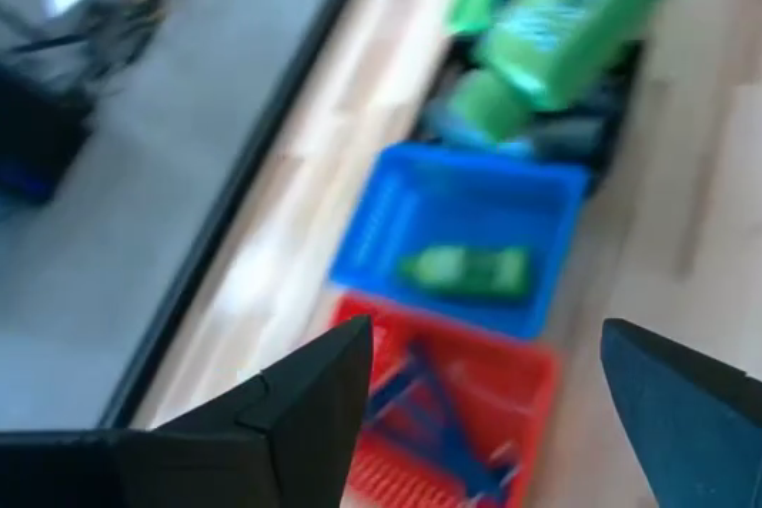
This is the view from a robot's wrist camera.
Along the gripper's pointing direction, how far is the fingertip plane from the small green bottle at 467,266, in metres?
0.203 metres

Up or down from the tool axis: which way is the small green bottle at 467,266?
down

